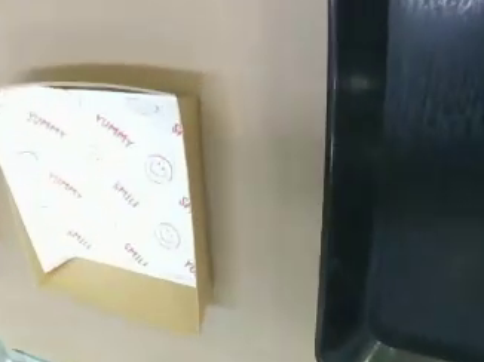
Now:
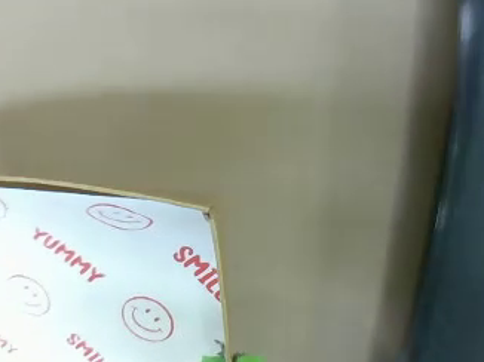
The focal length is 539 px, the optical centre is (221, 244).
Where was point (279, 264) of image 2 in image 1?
[237, 189]
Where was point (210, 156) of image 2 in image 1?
[179, 94]
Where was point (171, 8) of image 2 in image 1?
out of view
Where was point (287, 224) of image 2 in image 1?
[240, 154]
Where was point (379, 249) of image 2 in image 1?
[318, 185]
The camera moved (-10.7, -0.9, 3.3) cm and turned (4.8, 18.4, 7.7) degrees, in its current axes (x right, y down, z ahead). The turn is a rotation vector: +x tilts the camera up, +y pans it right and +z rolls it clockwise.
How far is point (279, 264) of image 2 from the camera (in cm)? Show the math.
Match in image 1: (237, 189)
Lens distortion: small
Without the rotation = (237, 189) rotated by (-4.8, -18.4, -7.7) degrees = (55, 243)
Parallax in x = 55 - 279 = -224 px
Pixels from centre = 55 - 221 = -166 px
Depth = (focal length · move right - pixels from centre · move ahead) / parallax = (539 · (-10.7) - (-166) · 3.3) / (-224) = (-5767.3 - (-547.8)) / (-224) = -5219.5 / (-224) = 23.3 cm
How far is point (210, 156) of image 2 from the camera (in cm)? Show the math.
Match in image 1: (179, 94)
Lens distortion: small
Without the rotation = (179, 94) rotated by (-4.8, -18.4, -7.7) degrees = (-22, 151)
Parallax in x = -22 - 210 = -232 px
Pixels from centre = -22 - 221 = -243 px
Depth = (focal length · move right - pixels from centre · move ahead) / parallax = (539 · (-10.7) - (-243) · 3.3) / (-232) = (-5767.3 - (-801.9)) / (-232) = -4965.4 / (-232) = 21.4 cm
